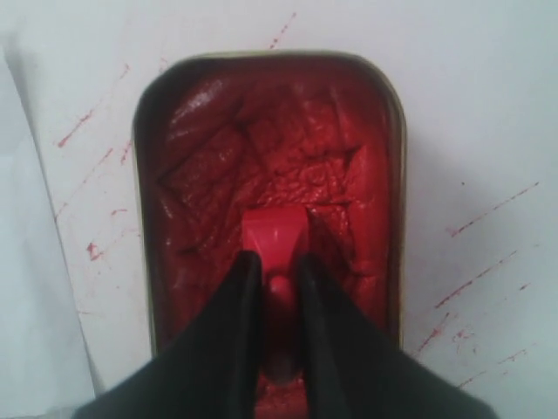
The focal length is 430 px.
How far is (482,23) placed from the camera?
0.154m

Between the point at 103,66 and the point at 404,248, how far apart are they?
5.09 inches

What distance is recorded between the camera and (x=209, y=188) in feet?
0.418

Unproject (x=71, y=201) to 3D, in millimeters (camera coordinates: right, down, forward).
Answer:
(-76, 3, 161)

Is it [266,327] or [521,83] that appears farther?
[521,83]

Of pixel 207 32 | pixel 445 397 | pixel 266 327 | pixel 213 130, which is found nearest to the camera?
pixel 445 397

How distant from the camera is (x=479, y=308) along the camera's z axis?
17.5 cm

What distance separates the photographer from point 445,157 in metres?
0.163

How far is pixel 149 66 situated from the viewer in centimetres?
15.2

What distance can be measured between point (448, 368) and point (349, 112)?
122 millimetres

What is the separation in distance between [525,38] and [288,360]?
13.8cm

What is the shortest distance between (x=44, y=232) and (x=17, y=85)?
5.4 cm

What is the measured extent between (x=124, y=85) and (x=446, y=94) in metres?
0.116

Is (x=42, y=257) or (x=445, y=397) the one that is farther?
(x=42, y=257)

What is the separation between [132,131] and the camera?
0.507ft

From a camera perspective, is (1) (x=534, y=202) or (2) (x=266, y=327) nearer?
(2) (x=266, y=327)

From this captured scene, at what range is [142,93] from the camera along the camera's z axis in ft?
0.492

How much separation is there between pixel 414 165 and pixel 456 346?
0.258 ft

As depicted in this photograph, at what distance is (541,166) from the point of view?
0.165 m

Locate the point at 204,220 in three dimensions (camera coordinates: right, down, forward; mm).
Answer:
(-22, 8, 129)

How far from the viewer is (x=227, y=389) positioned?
6.2 centimetres

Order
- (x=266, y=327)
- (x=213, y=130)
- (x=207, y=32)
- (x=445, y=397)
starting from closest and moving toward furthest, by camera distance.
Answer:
(x=445, y=397), (x=266, y=327), (x=213, y=130), (x=207, y=32)

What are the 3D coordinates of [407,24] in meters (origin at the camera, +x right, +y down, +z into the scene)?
(0.046, -0.059, 0.153)
